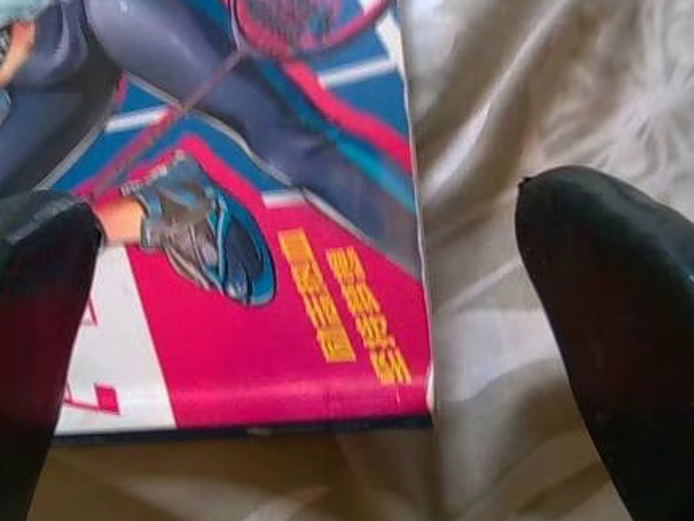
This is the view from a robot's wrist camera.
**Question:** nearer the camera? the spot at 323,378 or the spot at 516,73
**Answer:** spot at 323,378

